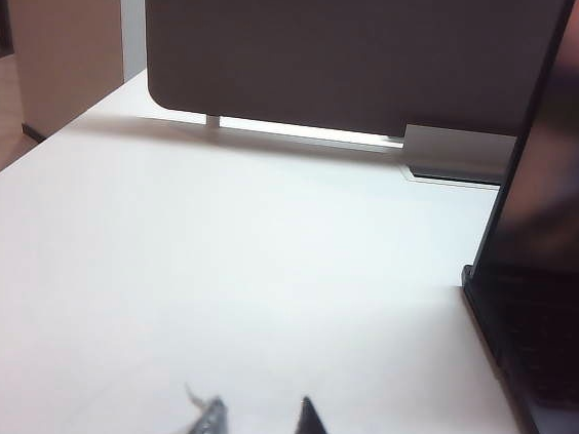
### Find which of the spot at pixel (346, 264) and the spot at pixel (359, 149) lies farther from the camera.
spot at pixel (359, 149)

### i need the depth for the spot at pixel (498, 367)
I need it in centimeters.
33.8

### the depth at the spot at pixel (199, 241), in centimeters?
45.4

